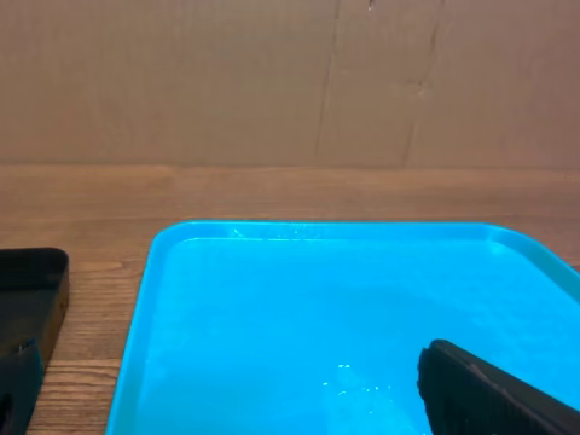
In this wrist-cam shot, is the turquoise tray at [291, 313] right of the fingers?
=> Yes.
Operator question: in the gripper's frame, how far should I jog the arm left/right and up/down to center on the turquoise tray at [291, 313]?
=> It's 2.0 inches to the right and 5.8 inches down in the gripper's frame.
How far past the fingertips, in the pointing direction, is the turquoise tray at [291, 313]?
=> 7.6 inches along the approach axis.
